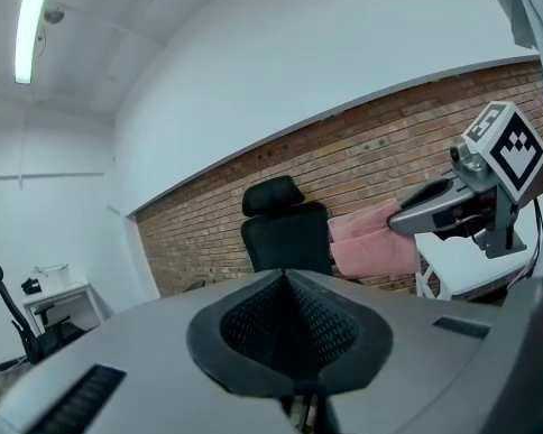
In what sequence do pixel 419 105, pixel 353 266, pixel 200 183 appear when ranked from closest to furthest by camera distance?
pixel 353 266
pixel 419 105
pixel 200 183

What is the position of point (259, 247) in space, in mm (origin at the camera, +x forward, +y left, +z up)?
(1047, 72, -187)

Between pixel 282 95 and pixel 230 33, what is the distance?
0.838m

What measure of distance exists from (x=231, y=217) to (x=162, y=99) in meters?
1.462

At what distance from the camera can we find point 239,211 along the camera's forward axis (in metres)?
1.297

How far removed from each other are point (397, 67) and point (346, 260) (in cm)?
96.1

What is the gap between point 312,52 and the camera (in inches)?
25.76

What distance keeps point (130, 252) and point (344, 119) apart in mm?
3189

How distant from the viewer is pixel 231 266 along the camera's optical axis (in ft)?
4.794

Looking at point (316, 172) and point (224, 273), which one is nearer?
point (316, 172)

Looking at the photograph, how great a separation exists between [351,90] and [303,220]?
756 millimetres

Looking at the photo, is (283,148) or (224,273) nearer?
(283,148)

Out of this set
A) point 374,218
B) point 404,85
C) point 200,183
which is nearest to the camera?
point 374,218

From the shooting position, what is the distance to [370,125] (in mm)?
759

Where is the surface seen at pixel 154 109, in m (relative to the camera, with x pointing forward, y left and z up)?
(1.428, 1.327, 1.125)

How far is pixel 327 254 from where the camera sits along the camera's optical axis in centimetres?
90.5

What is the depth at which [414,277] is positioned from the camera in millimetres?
827

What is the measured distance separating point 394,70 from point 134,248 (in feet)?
11.491

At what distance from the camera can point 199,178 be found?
4.733 ft

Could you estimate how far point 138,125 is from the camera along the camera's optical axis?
1.636 meters

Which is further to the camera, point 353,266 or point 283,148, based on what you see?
point 283,148

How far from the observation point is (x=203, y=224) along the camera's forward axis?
60.06 inches

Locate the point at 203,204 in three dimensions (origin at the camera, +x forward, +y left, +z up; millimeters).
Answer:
(1471, 608, 99)
